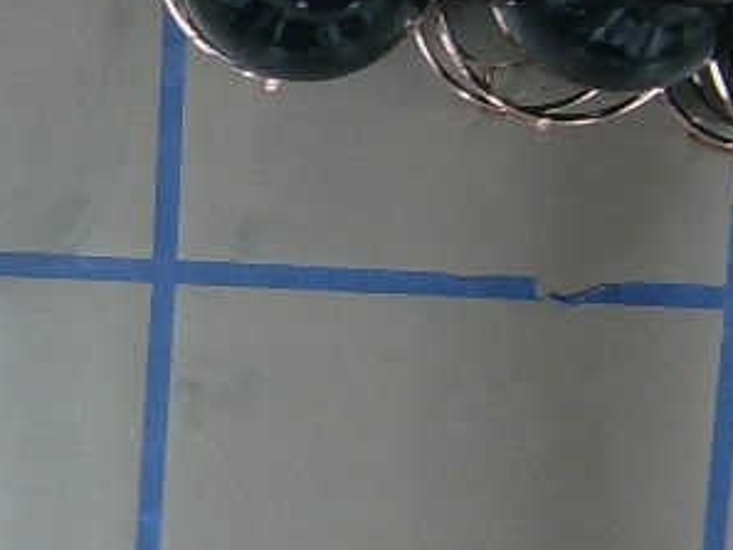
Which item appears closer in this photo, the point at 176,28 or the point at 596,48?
the point at 596,48

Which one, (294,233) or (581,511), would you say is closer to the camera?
(294,233)

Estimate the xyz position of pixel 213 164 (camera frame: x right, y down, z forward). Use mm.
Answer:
(-62, -45, 458)

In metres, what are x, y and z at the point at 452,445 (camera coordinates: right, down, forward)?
(0.035, 0.070, 0.487)

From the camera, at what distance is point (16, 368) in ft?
1.529

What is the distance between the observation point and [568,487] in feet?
1.622

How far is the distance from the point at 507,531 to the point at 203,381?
0.467ft

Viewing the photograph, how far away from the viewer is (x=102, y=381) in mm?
470

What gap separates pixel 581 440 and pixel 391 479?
0.081 meters

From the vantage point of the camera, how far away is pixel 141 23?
0.446 m

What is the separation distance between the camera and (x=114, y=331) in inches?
18.38

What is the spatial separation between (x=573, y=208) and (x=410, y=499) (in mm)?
139

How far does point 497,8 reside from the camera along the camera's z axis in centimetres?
31.6

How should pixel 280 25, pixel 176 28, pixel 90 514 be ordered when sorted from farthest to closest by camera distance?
pixel 90 514 > pixel 176 28 > pixel 280 25

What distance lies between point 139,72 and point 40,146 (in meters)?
0.050

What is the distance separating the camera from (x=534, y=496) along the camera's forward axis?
494 millimetres

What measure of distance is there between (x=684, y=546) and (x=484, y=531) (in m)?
0.085

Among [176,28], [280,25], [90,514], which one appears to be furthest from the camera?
[90,514]

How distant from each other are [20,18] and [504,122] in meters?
0.200

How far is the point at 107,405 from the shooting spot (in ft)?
1.548

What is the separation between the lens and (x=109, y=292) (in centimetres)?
46.4

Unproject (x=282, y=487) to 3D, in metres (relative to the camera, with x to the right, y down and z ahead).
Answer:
(-0.035, 0.088, 0.484)

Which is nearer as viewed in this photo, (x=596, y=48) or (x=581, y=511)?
(x=596, y=48)
